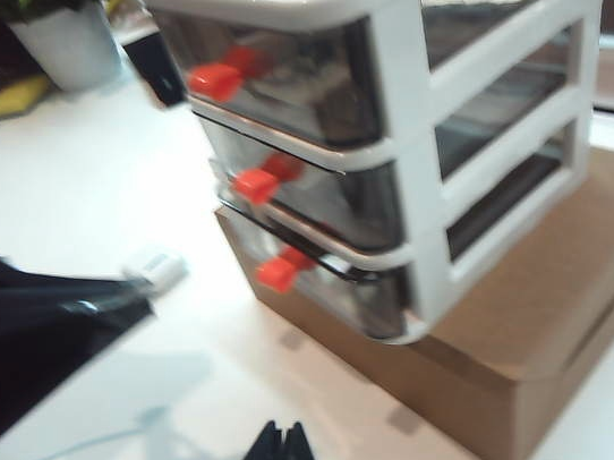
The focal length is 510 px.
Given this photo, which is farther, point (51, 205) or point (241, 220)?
point (51, 205)

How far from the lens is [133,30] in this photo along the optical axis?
1.20 metres

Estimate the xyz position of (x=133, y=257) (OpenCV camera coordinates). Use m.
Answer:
(-0.156, 0.025, 0.474)

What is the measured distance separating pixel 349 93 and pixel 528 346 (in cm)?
13.5

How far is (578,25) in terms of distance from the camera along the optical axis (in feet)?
0.75

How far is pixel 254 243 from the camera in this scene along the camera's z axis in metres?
0.30

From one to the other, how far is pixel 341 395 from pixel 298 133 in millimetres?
199

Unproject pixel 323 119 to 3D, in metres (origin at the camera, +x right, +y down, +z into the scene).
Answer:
(0.006, -0.038, 0.176)

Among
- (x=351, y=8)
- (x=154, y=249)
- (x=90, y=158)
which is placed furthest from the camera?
(x=90, y=158)

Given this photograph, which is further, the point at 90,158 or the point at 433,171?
the point at 90,158

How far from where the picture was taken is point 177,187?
0.60 metres

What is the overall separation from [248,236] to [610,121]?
37.5cm

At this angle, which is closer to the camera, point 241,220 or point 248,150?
point 248,150

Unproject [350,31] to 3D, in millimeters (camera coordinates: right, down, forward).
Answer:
(12, -56, 147)

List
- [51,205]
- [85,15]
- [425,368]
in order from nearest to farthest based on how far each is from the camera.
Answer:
[425,368] < [51,205] < [85,15]

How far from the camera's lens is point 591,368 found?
0.939ft

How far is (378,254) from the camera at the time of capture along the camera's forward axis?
20.3 centimetres

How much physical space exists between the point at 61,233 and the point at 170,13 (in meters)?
0.44

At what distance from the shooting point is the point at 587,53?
23.9 cm

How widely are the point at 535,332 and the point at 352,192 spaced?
0.11 metres

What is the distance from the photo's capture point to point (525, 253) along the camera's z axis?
0.843ft

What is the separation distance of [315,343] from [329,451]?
0.269ft

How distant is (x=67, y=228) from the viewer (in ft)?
1.94
